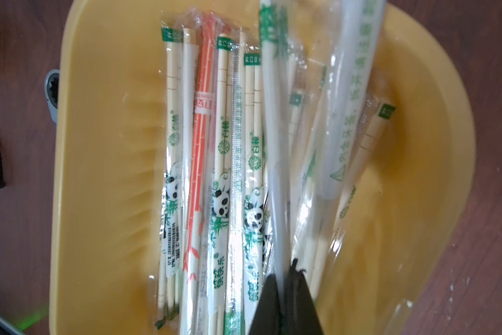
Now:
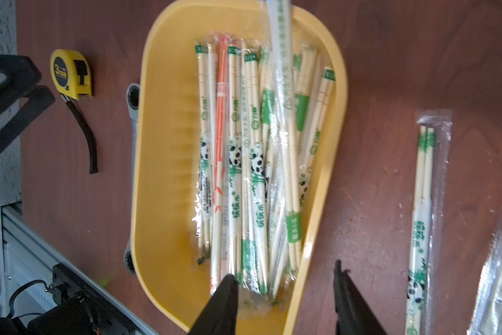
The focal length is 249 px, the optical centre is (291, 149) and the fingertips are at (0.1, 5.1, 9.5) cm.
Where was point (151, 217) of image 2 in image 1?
[84, 276]
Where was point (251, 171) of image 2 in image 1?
[245, 225]
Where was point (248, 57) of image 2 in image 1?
[251, 59]
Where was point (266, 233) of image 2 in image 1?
[260, 307]
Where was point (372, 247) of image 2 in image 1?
[404, 331]
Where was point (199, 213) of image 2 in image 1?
[162, 267]
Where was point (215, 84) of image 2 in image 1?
[194, 93]
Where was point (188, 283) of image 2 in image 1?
out of view
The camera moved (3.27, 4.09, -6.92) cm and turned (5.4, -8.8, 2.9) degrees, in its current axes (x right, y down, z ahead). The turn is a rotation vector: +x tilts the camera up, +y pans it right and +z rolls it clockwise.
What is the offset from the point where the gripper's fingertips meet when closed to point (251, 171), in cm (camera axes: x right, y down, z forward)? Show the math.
Match in image 1: (245, 225)
Lens distortion: small
Without the rotation = (245, 225) rotated by (-5.4, 8.8, -2.9) degrees = (287, 251)
Disparity in y = 251 - 171 = 80 px
Pixels from centre = 251 - 149 = 102 px
Depth = (focal length * move down - pixels from centre * move ahead) / disparity = (249 * 4.09 - 102 * (-6.92)) / 80 = (1018.41 - (-705.84)) / 80 = 1724.25 / 80 = 21.6 cm
Right of the camera ~ -3.4 cm
Down from the camera ~ 1.7 cm
Offset = (right, down, depth) - fingertips = (-3.4, 1.7, 21.6) - (0.1, 5.1, 9.5) = (-3.5, -3.4, 12.1) cm
Between the fingers? no
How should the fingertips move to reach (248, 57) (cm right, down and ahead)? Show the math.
Match in image 1: (251, 59)
Lens distortion: small
Without the rotation = (251, 59) rotated by (-5.4, 8.8, -2.9) degrees = (286, 87)
Disparity in x = 286 - 248 = 38 px
Pixels from centre = 286 - 291 = -5 px
Depth = (focal length * move right - pixels from centre * move ahead) / disparity = (249 * 3.27 - (-5) * (-6.92)) / 38 = (814.23 - 34.6) / 38 = 779.63 / 38 = 20.5 cm
Right of the camera ~ -3.5 cm
Down from the camera ~ -7.1 cm
Offset = (right, down, depth) - fingertips = (-3.5, -7.1, 20.5) - (0.1, 5.1, 9.5) = (-3.6, -12.2, 11.0) cm
Between the fingers? no
